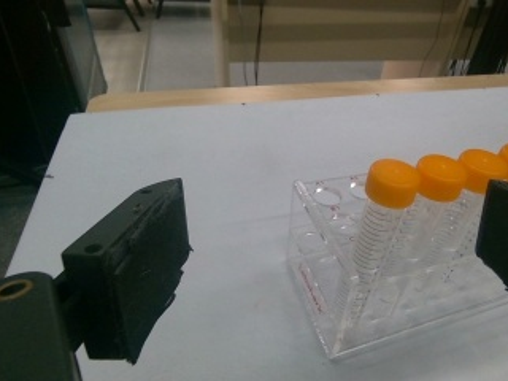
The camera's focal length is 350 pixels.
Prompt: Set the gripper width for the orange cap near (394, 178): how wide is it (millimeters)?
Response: 20 millimeters

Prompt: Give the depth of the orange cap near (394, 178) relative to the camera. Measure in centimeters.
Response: 13.7 centimeters

